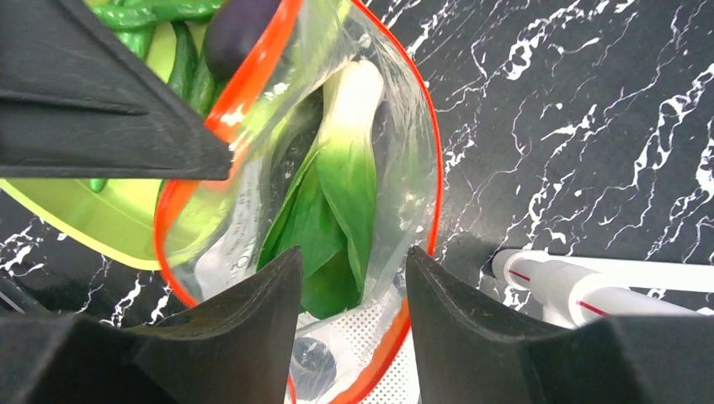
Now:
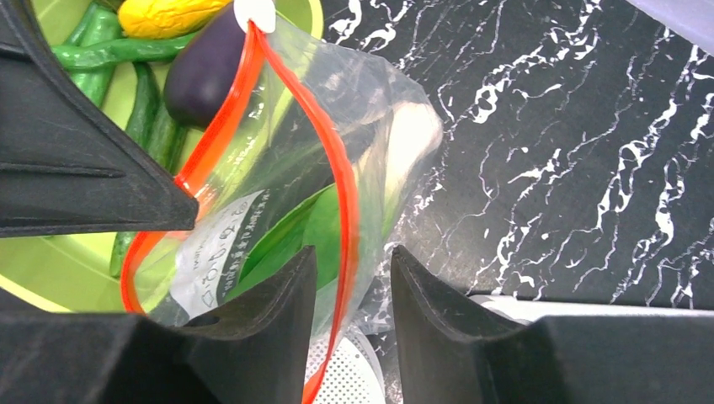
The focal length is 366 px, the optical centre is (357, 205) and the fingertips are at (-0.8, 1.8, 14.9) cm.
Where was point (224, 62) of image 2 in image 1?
[262, 14]
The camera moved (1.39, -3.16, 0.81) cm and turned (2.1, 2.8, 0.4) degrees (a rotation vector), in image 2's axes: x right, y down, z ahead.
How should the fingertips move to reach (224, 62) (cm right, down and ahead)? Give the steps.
Match in image 1: (262, 14)
Lens distortion: small
Corrected for the turn = (262, 14) rotated by (-2.1, -2.8, -0.4) degrees = (243, 29)
Disparity in y = 29 - 62 = -33 px
Pixels from centre = 29 - 205 = -176 px
Depth = (focal length · move down - pixels from centre · move ahead) / disparity = (366 · (-3.16) - (-176) · 0.81) / (-33) = (-1156.56 - (-142.56)) / (-33) = -1014 / (-33) = 30.7 cm
Right of the camera = (x - centre x) · depth / focal length = (224 - 357) · 30.7 / 366 = -11.2 cm
Down from the camera = (y - centre y) · depth / focal length = (62 - 205) · 30.7 / 366 = -12.0 cm
From the fingertips = (right, down, depth) - fingertips = (-11.2, -12.0, 30.7) - (-0.8, 1.8, 14.9) = (-10.4, -13.8, 15.8) cm
Is that point where the fingertips would close? no
